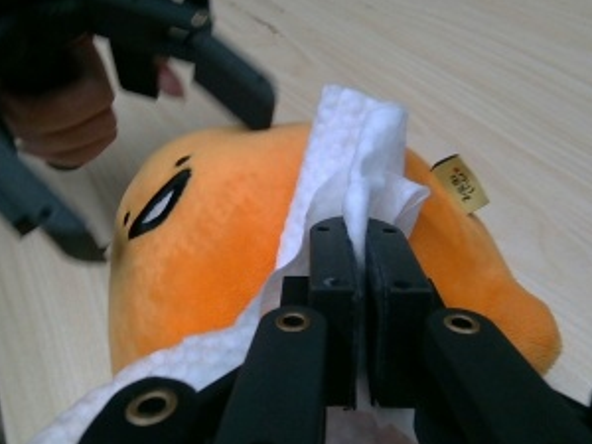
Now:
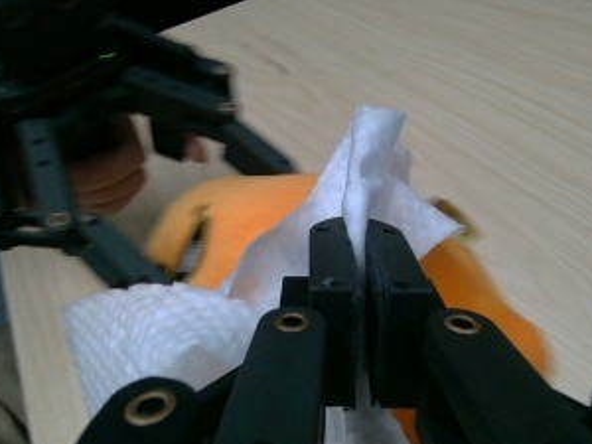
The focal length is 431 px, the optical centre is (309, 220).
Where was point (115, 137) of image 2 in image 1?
moved
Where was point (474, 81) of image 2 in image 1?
[478, 39]
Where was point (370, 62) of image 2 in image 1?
[365, 19]
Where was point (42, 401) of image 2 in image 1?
[15, 388]
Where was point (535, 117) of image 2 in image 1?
[544, 77]
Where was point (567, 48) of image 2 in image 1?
[579, 1]
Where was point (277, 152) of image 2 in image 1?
moved
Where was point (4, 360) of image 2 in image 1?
out of view
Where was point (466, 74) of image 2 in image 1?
[469, 31]
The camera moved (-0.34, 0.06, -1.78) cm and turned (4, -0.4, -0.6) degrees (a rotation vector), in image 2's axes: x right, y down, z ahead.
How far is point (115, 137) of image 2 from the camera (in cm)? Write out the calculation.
In image 1: it moved, so can't triangulate
Estimated depth ≈ 20.8 cm
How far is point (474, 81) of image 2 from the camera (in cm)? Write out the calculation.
In image 1: (478, 39)
Lens distortion: small
Corrected for the turn = (478, 39) rotated by (-4, 0.4, 0.6) degrees = (479, 75)
Disparity in y = 75 - 81 = -6 px, too small to triangulate
Estimated depth ≈ 34.4 cm
